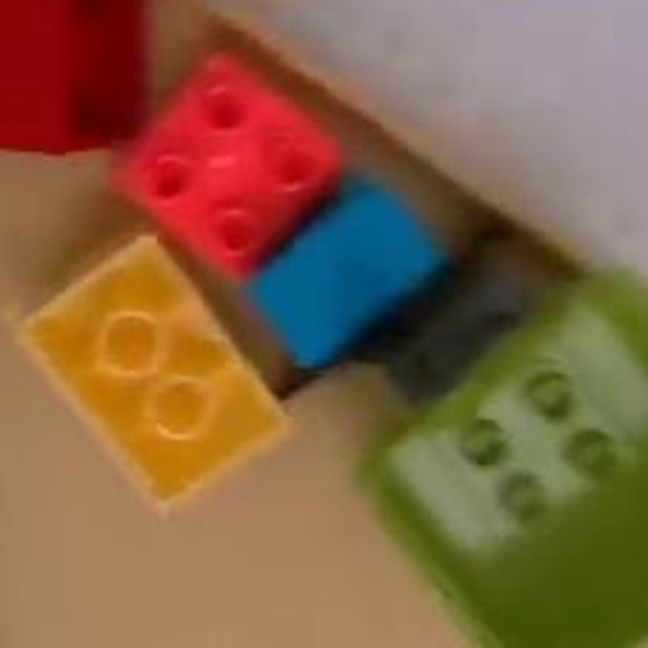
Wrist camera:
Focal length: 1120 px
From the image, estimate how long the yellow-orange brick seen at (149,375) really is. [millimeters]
The longest side of the yellow-orange brick seen at (149,375) is approximately 50 millimeters.
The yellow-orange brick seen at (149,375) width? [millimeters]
The physical width of the yellow-orange brick seen at (149,375) comes out to 34 millimeters.
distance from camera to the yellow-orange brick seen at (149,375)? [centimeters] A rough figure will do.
From the lens, the yellow-orange brick seen at (149,375) is about 23 centimeters away.
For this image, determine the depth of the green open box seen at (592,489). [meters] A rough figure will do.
The camera sees the green open box seen at (592,489) at a depth of 0.22 meters.
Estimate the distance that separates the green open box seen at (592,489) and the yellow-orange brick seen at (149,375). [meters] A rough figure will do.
The Euclidean distance from the green open box seen at (592,489) to the yellow-orange brick seen at (149,375) measures 0.09 meters.
